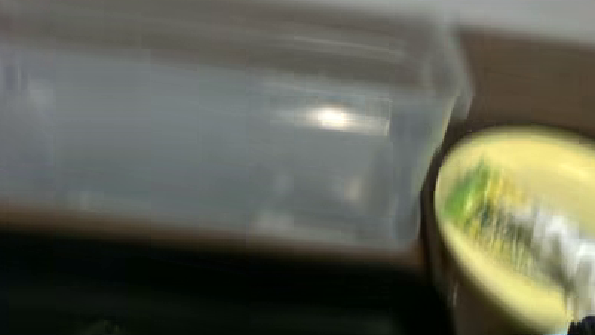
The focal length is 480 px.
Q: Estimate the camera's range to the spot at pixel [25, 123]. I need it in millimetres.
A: Roughly 301 millimeters from the viewpoint.
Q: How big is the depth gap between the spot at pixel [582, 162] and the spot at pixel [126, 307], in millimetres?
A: That's about 97 millimeters.
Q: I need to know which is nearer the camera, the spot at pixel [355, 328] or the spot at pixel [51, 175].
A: That's the spot at pixel [355, 328].
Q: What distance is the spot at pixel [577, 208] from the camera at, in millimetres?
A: I'd estimate 327 millimeters.
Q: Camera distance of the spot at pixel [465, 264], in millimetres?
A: 274 millimeters from the camera.
